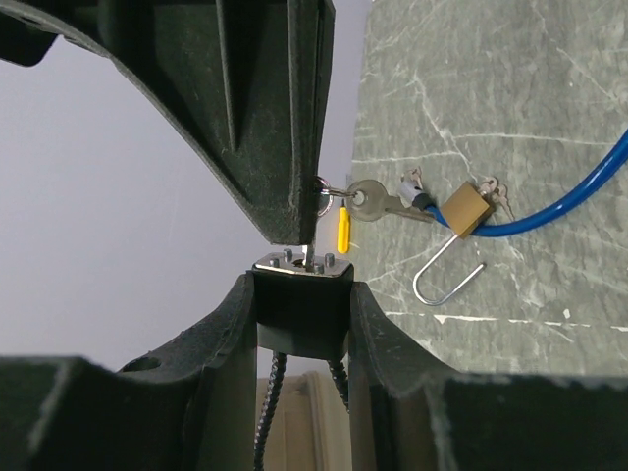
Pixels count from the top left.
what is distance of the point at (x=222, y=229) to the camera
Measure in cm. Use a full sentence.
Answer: Relative to the camera, the point at (x=222, y=229) sits at a depth of 69.7 cm.
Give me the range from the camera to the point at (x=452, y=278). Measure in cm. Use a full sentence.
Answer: The z-distance from the camera to the point at (x=452, y=278) is 47.8 cm.
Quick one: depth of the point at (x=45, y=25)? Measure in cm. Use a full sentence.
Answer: The distance from the camera to the point at (x=45, y=25) comes out to 14.0 cm.
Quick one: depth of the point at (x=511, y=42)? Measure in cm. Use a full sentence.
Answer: The point at (x=511, y=42) has a depth from the camera of 44.9 cm.
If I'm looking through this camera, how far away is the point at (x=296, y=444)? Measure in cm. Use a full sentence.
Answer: The estimated depth of the point at (x=296, y=444) from the camera is 47.0 cm.
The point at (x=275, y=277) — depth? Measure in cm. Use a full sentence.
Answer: The estimated depth of the point at (x=275, y=277) from the camera is 14.0 cm.
